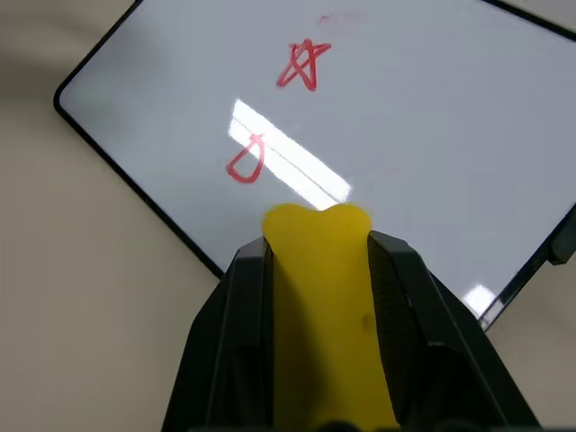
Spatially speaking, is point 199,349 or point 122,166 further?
point 122,166

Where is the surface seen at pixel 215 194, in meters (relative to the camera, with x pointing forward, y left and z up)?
(0.163, 0.031, 0.010)

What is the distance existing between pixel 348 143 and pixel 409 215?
40 millimetres

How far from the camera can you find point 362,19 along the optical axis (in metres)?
0.165

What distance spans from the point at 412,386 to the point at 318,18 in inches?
6.49

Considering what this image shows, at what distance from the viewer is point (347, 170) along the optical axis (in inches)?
5.86

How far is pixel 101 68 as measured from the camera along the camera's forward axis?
0.201 metres

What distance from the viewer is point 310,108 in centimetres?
16.1

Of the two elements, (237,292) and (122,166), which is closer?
(237,292)

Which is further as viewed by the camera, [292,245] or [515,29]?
[515,29]

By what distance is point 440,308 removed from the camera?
66 millimetres

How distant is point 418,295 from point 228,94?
0.140 metres

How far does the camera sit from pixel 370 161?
0.147 m

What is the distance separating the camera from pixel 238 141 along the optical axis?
0.166m

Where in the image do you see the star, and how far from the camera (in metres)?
(304, 66), 0.166 metres

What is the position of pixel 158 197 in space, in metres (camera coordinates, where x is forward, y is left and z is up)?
(0.172, 0.060, 0.009)

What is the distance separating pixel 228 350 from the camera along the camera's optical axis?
0.061m

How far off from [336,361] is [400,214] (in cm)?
6.9
